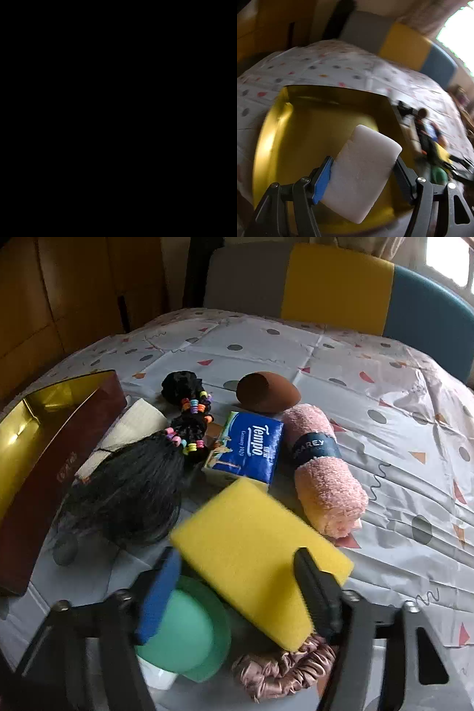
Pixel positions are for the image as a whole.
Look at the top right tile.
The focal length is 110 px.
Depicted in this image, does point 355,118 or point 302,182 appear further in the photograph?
point 355,118

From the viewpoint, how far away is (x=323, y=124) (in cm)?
24.3

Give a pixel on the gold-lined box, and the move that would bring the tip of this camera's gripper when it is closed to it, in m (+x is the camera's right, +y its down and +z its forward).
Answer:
[279, 131], offset (-0.172, -0.020, 0.073)

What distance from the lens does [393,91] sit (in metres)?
0.431

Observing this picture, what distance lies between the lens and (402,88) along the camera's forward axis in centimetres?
49.4

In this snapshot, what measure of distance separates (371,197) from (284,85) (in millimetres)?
361

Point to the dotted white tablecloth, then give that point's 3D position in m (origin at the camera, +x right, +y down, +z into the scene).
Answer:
[321,64], at (-0.141, -0.226, 0.411)

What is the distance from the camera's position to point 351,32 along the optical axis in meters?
0.743

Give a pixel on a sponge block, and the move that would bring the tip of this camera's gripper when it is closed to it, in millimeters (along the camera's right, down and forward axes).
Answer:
(363, 171), offset (-1, 7, -26)

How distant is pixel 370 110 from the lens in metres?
0.311

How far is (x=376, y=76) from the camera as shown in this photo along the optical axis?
47.1cm

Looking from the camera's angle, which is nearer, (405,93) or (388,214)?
(388,214)

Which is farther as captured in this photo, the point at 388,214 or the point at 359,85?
the point at 359,85

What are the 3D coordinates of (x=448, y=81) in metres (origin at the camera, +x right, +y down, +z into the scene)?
(0.890, -0.388, 0.772)

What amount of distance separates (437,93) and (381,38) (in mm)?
609

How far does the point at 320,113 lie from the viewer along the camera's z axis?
25.8 centimetres

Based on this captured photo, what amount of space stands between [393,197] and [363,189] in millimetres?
140

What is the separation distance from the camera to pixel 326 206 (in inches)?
5.54

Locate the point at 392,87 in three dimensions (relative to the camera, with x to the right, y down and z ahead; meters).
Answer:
(0.157, -0.137, 0.457)

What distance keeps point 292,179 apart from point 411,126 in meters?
0.306
